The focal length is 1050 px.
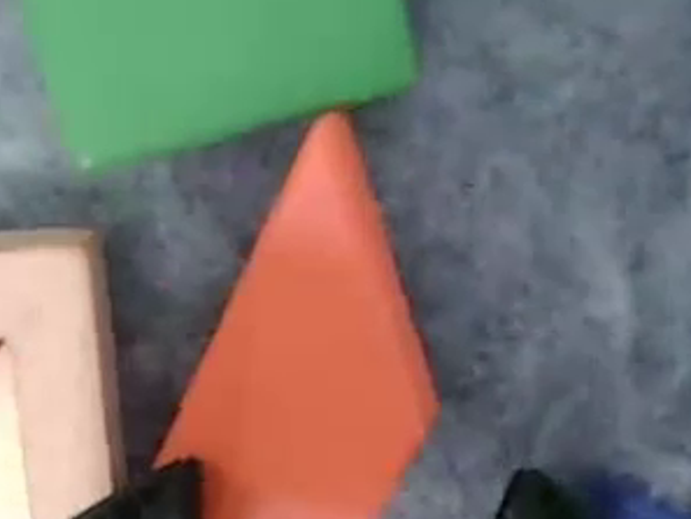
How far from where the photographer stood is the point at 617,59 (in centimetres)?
11.2

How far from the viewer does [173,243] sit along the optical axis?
11.6 cm

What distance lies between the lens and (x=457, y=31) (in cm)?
11.1

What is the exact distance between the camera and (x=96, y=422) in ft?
0.36

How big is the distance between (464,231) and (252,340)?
27 millimetres

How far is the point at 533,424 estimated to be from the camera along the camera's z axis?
12.2 cm

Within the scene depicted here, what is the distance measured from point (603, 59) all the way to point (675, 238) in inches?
0.82

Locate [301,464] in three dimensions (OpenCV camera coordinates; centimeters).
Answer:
(-0.4, 2.1, 10.8)

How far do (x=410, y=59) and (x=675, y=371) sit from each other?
4.7cm

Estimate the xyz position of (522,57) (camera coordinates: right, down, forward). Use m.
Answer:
(0.018, -0.021, 0.112)

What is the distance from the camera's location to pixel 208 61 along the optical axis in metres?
0.10

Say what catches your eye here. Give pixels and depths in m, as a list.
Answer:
- wooden tray [61,320]: 0.106 m
- orange parallelogram [296,392]: 0.105 m
- grey worktop [678,124]: 0.114 m

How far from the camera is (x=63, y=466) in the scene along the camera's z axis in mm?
111

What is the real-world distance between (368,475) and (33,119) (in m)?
0.05

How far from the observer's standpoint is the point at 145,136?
0.339ft
